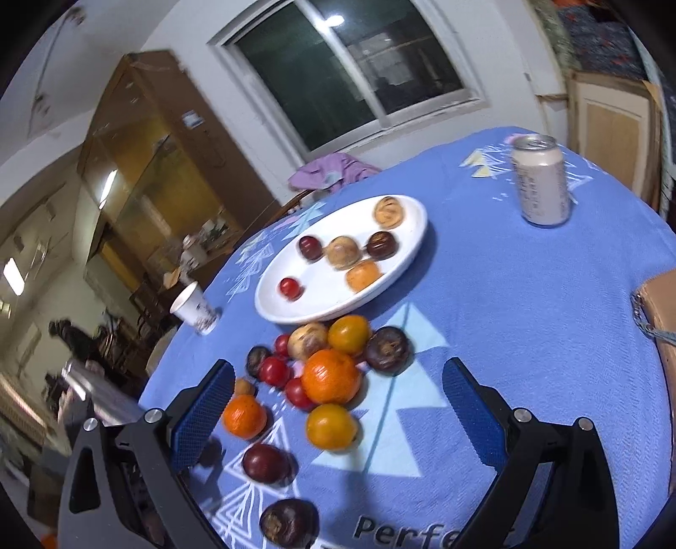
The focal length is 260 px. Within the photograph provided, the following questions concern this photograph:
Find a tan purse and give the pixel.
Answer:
[659,312]

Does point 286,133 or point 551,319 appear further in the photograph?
point 286,133

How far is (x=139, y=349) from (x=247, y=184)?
2913 millimetres

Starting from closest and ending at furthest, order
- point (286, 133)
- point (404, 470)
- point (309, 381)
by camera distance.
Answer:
point (404, 470) → point (309, 381) → point (286, 133)

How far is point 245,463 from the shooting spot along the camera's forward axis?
161 millimetres

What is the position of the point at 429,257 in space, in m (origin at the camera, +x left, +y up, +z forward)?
(-0.103, 0.035, 0.287)

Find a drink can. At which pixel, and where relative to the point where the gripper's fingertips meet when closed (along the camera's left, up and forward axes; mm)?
(541, 179), offset (-195, 142, 51)

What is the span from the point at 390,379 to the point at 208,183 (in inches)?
51.41

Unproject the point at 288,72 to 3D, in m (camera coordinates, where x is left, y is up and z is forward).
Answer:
(0.304, 1.284, 1.134)

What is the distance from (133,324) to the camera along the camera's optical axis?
3.349m

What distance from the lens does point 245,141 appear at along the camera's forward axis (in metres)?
1.338

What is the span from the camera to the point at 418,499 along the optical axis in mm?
117

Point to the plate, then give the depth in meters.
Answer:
(320, 291), 0.341 meters

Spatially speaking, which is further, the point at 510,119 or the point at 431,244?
the point at 510,119

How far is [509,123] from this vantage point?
93.9cm

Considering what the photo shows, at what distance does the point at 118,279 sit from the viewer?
3.253 meters

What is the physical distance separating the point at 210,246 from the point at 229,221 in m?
0.301

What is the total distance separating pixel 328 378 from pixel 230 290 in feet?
1.466

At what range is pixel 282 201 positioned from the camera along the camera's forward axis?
63.10 inches

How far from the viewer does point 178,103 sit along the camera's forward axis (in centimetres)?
94.8
